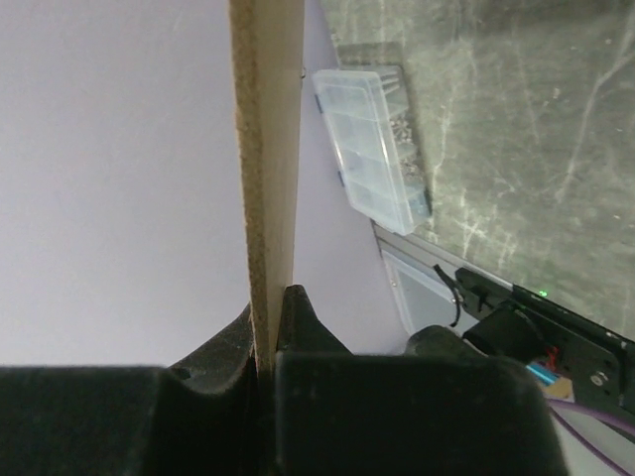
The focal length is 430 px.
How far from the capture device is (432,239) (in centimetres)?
57.5

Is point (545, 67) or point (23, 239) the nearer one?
point (545, 67)

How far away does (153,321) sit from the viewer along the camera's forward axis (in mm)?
599

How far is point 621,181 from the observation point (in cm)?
30.5

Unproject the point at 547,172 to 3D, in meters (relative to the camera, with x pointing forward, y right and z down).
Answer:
(0.357, 0.187, -0.054)

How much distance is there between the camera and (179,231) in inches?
22.60

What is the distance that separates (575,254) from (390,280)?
1.310 ft

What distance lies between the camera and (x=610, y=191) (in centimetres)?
31.7

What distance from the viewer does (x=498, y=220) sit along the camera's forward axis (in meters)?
0.441

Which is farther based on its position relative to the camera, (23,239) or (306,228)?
(306,228)

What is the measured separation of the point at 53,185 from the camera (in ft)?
1.605

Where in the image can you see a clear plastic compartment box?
[369,160]

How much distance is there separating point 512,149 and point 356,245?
36.2 cm

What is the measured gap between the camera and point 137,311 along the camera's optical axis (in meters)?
0.584

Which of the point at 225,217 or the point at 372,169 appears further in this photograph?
the point at 225,217

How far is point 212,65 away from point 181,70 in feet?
0.129

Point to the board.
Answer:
[266,130]

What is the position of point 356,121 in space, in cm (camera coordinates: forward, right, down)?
(50.2, 4.5, -13.5)

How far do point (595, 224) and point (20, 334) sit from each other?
635 millimetres
